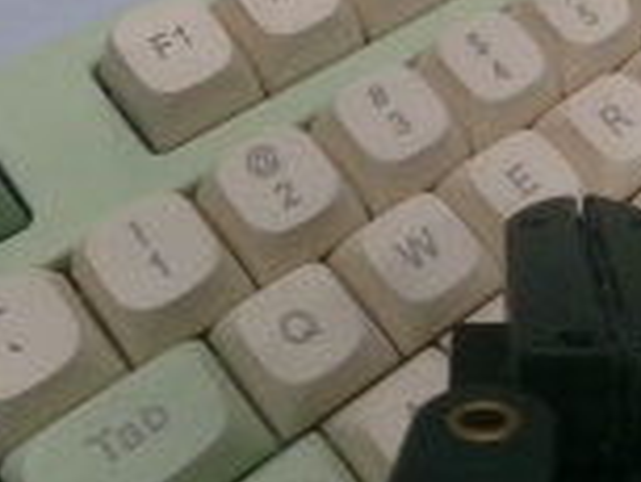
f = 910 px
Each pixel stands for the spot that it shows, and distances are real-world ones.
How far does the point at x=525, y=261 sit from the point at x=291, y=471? 1.6 in
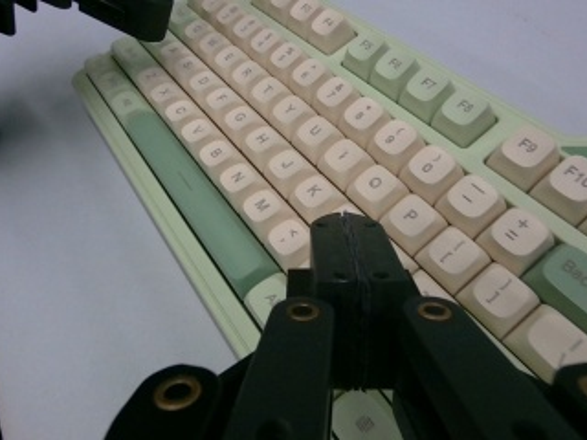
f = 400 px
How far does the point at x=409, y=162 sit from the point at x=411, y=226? 1.0 in
